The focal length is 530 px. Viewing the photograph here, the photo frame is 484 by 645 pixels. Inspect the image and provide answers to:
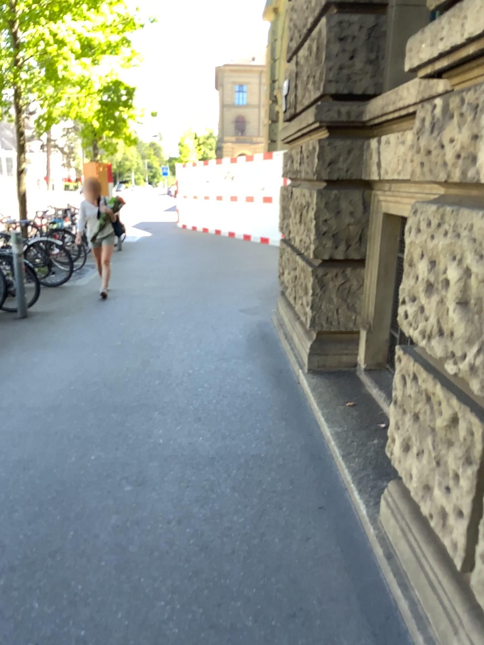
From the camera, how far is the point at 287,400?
3.49 meters

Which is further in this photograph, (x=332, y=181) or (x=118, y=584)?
(x=332, y=181)

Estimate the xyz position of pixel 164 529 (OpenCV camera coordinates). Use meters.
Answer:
(-0.33, 0.87, 2.22)

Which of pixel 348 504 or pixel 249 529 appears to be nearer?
pixel 249 529

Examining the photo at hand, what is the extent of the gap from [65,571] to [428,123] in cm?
200

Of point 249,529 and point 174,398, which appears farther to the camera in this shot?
point 174,398

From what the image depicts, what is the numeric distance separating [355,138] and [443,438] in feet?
7.56

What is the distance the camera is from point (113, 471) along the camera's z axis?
2.67 metres

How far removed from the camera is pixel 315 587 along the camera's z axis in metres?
1.89

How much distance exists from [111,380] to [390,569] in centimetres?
255

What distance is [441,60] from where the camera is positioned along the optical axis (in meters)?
1.48

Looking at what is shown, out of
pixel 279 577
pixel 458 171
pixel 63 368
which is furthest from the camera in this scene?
pixel 63 368

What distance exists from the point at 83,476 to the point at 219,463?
677 mm

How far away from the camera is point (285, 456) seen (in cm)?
279

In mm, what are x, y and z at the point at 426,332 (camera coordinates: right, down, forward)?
(557, 36, 1616)

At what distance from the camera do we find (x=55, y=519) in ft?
7.56

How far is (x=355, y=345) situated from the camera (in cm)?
374

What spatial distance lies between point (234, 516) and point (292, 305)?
257 cm

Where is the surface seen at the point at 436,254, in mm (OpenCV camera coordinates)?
(562, -192, 1546)

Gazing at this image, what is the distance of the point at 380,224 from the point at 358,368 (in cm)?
97

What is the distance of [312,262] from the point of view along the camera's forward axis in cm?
358

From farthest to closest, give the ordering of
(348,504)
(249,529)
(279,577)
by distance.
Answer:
(348,504) > (249,529) > (279,577)

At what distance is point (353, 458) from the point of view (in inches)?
103
